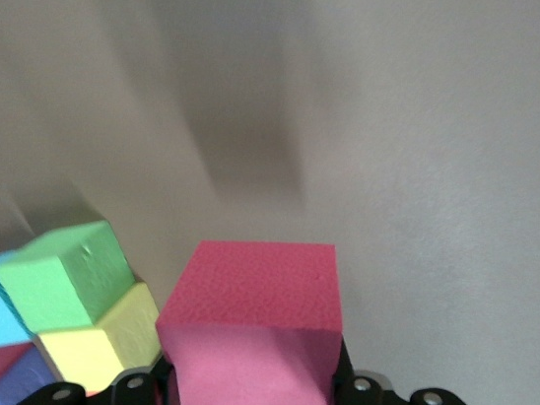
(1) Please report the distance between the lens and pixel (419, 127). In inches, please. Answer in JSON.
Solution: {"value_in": 9.5}
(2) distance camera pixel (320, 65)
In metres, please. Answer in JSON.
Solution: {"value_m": 0.240}
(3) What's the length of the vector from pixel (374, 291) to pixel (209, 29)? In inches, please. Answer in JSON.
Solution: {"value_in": 8.6}
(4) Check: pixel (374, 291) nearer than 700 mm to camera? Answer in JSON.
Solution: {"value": true}
